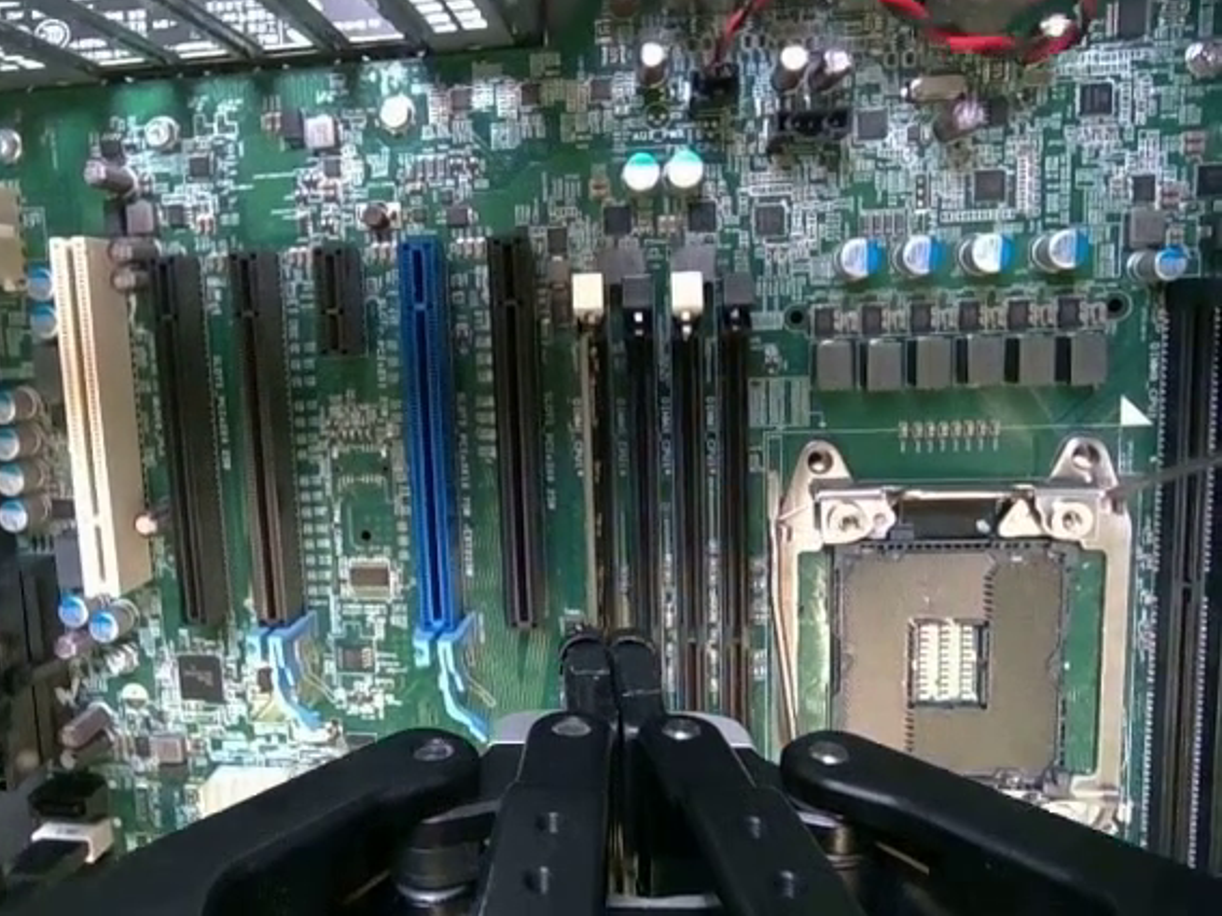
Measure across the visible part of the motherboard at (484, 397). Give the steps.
Real size ≈ 26.9 cm
Edge pixels: (11, 401), (1187, 393)
Apparent size = √((1187 − 11)² + (401 − 393)²) = 1176 px
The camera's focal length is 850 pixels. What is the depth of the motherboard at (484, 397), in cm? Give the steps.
Distance from the camera = focal length × real size ÷ apparent size = 850 × 26.9 ÷ 1176 = 19.4 cm
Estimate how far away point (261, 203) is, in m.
0.20
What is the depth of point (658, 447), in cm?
19.3
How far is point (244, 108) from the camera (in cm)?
20.0
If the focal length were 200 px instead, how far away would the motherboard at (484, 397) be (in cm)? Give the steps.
Distance from the camera = focal length × real size ÷ apparent size = 200 × 26.9 ÷ 1176 = 4.6 cm
